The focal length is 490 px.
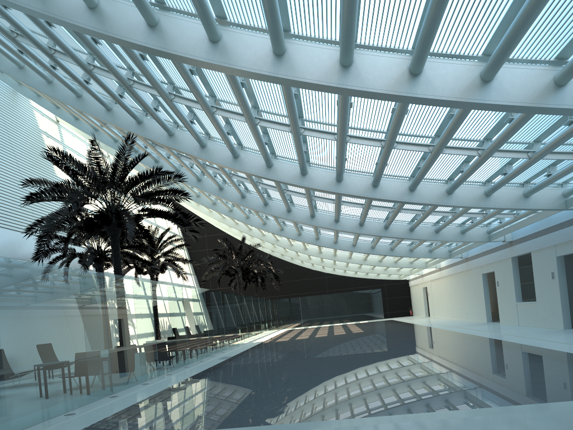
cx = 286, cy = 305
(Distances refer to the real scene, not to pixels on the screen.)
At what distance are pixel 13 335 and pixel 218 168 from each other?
34.2 feet

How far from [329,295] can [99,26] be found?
118ft

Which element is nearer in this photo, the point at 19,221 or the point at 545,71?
the point at 545,71

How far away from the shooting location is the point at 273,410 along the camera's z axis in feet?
23.7

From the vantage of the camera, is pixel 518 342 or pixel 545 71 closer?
pixel 545 71

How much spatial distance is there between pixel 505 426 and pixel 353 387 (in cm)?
373

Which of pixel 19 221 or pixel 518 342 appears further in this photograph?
pixel 19 221

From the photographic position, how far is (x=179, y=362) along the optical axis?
15134 mm

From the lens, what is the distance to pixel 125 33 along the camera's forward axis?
708cm

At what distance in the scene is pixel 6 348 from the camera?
7.26 meters

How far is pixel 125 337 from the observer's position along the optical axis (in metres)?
11.4

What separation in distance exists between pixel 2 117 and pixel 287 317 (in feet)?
87.1

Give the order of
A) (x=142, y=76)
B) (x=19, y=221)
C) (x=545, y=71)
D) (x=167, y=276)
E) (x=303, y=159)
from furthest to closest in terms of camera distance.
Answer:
(x=167, y=276) > (x=19, y=221) > (x=303, y=159) > (x=142, y=76) > (x=545, y=71)

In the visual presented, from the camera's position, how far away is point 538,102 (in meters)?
6.54

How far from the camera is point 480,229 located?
18.5 metres

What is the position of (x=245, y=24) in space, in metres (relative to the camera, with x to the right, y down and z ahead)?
(-0.59, -4.01, 6.98)

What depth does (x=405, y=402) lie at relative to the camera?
6795 millimetres

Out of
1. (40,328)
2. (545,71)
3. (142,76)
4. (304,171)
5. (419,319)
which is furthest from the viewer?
(419,319)

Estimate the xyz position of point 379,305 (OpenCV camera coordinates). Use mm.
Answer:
(8025, -36, 42022)

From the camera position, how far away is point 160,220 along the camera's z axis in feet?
129

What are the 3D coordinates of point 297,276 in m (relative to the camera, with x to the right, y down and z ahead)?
(1.03, -2.61, 44.00)

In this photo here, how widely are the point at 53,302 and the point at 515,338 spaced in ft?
39.6

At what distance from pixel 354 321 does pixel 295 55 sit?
119 feet
